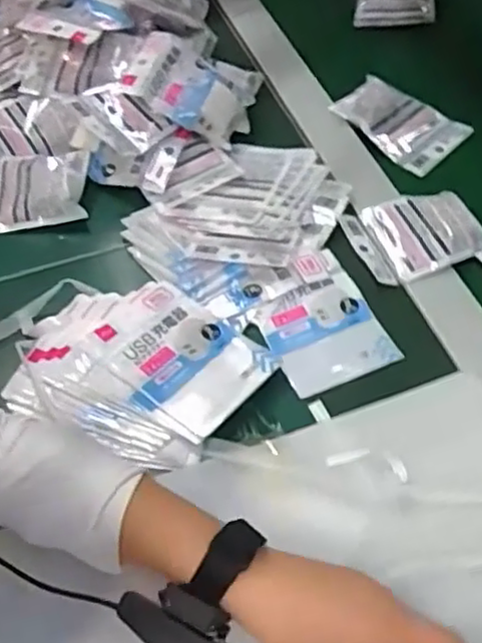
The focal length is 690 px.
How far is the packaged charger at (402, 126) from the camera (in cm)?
75.7
